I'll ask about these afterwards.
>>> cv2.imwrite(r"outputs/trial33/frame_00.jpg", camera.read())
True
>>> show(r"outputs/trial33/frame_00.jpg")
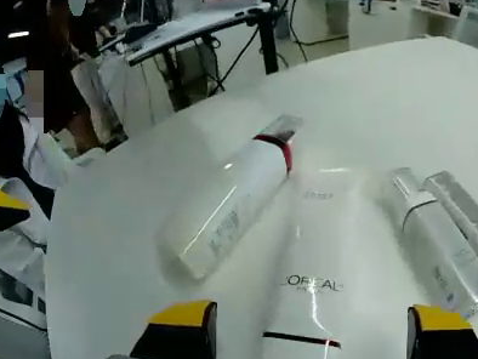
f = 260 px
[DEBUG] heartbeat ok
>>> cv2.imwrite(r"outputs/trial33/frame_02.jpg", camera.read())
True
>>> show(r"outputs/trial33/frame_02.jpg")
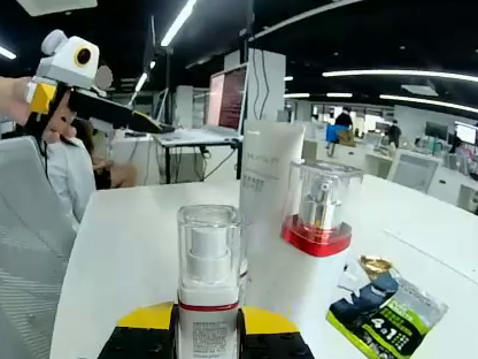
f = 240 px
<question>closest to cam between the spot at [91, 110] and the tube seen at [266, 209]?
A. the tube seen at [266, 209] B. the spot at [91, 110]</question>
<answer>A. the tube seen at [266, 209]</answer>
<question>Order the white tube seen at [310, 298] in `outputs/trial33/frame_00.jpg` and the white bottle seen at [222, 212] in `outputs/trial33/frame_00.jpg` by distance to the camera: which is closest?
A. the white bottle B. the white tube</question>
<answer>B. the white tube</answer>
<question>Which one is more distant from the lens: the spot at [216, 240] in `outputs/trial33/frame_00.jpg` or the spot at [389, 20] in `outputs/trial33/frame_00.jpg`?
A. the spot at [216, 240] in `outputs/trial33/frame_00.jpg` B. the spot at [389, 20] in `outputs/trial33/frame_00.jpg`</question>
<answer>B. the spot at [389, 20] in `outputs/trial33/frame_00.jpg`</answer>
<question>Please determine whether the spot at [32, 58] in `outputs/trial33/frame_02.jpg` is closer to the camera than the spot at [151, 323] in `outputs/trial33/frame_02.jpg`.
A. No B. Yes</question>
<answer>A. No</answer>
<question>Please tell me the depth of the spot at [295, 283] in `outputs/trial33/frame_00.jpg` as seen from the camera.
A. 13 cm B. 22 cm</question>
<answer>A. 13 cm</answer>
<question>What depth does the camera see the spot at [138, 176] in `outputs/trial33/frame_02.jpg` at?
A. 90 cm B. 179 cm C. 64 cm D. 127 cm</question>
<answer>B. 179 cm</answer>
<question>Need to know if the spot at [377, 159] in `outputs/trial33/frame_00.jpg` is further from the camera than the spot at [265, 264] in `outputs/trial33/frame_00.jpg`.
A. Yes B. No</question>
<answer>A. Yes</answer>
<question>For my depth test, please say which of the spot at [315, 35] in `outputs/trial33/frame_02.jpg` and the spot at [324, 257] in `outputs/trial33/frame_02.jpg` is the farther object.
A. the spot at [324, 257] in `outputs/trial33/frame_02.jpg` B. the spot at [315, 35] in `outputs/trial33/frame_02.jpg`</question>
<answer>B. the spot at [315, 35] in `outputs/trial33/frame_02.jpg`</answer>
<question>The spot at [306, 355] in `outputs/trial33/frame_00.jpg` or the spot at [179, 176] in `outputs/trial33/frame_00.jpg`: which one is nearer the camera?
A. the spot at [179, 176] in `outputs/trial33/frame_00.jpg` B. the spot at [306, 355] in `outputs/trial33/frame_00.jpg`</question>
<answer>B. the spot at [306, 355] in `outputs/trial33/frame_00.jpg`</answer>
